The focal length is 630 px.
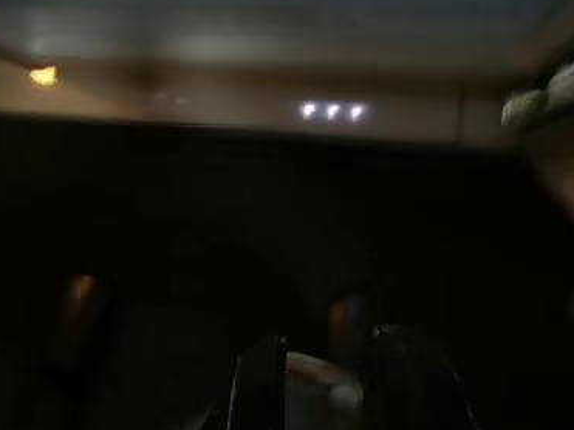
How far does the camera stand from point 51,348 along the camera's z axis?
695 mm

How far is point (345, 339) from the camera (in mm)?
658

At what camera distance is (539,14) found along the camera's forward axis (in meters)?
0.460

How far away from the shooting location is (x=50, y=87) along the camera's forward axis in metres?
0.715

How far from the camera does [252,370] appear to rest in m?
0.092

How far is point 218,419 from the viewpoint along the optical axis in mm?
81

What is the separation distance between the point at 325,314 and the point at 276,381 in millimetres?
584

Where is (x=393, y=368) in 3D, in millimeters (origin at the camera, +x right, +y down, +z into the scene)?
(16, 24, 95)

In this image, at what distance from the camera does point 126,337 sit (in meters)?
0.698

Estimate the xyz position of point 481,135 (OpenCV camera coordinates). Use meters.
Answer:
(0.200, -0.082, 0.646)

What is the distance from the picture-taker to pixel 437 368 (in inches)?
3.50

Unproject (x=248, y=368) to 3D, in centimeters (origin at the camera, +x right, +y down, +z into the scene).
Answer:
(-0.6, 2.3, 9.3)

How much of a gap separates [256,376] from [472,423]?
31 mm

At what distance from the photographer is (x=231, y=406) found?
8.4cm
